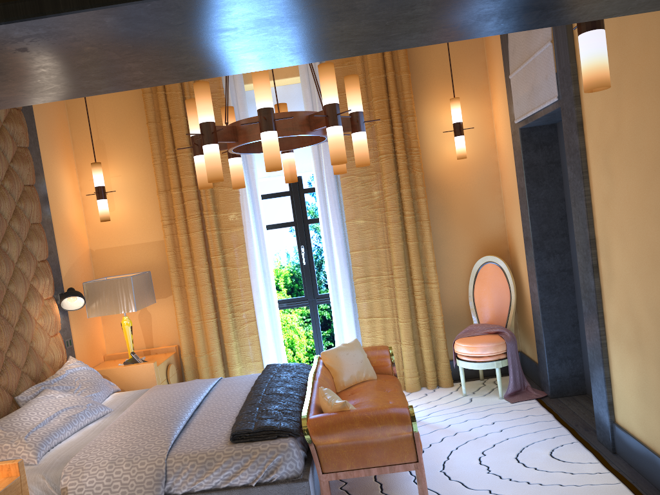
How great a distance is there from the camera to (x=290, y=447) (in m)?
3.02

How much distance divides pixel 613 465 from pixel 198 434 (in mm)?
2438

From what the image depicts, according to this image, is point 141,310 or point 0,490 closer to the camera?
point 0,490

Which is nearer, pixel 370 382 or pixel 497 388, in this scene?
pixel 370 382

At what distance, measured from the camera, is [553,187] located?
4459 millimetres

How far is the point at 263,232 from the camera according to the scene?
207 inches

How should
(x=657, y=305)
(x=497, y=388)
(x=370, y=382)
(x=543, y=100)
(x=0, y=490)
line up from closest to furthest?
(x=0, y=490) → (x=657, y=305) → (x=543, y=100) → (x=370, y=382) → (x=497, y=388)

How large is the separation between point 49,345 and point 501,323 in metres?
3.72

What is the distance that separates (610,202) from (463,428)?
196cm

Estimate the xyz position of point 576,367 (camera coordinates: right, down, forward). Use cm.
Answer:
(197, 86, 455)

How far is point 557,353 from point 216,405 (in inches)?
106

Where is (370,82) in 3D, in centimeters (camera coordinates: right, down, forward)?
(36, -156, 504)

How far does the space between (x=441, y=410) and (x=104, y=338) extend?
321 centimetres

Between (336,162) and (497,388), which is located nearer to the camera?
(336,162)

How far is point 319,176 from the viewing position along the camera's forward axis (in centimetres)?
521

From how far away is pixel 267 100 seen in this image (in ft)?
9.49

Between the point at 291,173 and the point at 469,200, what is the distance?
211cm

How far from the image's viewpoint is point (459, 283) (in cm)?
534

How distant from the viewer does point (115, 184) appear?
537 cm

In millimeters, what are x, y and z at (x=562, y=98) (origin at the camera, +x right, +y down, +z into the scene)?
(1437, -990, 3524)

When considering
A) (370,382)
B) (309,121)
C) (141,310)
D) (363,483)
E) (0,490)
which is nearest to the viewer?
(0,490)

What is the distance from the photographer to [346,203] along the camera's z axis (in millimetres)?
5172

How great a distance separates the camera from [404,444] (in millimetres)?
3111
